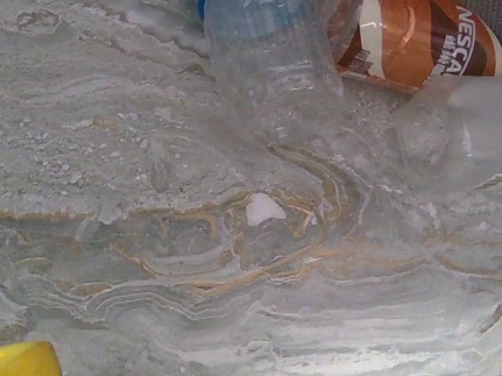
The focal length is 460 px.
Prompt: If the image were flipped so that up becomes down, which side of the blue-labelled bottle at (256,1) would the brown bottle at (398,35) be on, left or right?
1. left
2. right
Response: 2

Prompt: Should someone who says the brown bottle at (398,35) appears right of the gripper in the wrist camera view be corrected?
1. no
2. yes
Response: 1

